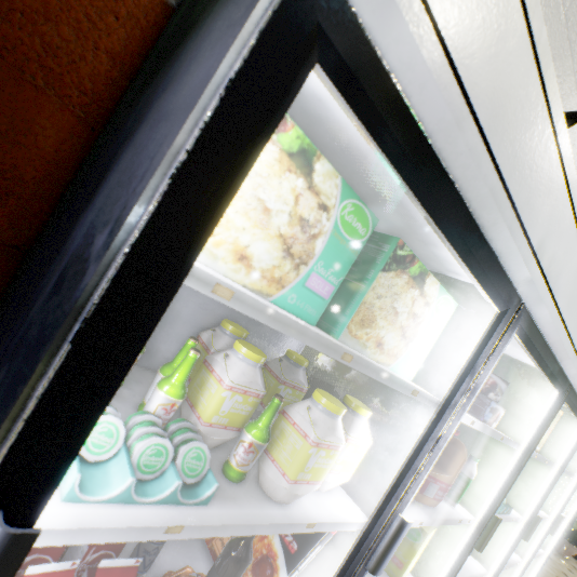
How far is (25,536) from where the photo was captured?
396mm

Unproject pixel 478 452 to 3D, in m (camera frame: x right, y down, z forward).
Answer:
(1.00, 0.87, 1.77)

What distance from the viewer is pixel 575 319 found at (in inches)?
50.6

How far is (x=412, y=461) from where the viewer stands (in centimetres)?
97

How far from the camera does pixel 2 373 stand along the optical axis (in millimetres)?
535

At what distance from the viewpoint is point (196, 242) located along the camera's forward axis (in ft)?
1.43

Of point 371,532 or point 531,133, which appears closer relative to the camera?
point 531,133

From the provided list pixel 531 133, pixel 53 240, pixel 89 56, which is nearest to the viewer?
pixel 531 133

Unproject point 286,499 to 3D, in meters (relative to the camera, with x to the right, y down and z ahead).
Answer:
(0.00, 0.53, 0.85)

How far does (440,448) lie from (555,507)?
9.87 ft

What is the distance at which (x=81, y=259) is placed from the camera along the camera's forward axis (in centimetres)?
48

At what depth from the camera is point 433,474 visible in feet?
4.58

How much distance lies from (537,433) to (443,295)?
1.14 meters

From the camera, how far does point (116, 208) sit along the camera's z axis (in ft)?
1.55

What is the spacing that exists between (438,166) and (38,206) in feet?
3.71

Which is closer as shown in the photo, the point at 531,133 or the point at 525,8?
the point at 525,8

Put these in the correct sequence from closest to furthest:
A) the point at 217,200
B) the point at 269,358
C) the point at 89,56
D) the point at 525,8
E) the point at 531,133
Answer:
the point at 217,200, the point at 525,8, the point at 531,133, the point at 89,56, the point at 269,358

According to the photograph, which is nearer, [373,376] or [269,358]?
[373,376]

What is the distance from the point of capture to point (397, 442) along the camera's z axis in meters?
1.08

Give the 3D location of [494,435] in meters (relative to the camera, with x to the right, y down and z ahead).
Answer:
(0.85, 0.61, 1.39)

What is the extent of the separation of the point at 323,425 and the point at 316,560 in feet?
1.95

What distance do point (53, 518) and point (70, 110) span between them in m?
1.07

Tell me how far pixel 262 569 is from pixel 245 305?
1.00 metres
